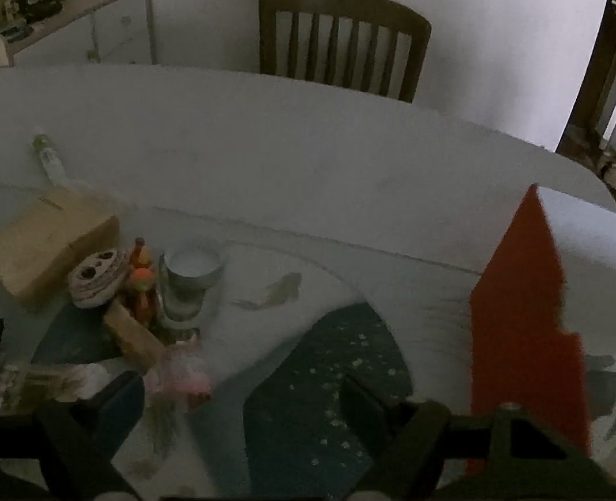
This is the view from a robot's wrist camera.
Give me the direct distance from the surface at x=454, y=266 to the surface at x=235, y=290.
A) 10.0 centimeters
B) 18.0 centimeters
B
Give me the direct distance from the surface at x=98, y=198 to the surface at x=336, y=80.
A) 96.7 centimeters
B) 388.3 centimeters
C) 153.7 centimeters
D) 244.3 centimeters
A
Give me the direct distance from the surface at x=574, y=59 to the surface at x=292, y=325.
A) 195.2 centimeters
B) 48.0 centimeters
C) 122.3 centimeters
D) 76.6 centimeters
C
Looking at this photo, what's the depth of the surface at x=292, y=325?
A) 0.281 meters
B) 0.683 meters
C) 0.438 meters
A
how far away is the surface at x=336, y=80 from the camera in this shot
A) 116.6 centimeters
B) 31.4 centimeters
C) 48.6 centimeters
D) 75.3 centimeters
A
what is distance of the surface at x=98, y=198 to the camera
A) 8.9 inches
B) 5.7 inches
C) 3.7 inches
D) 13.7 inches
D
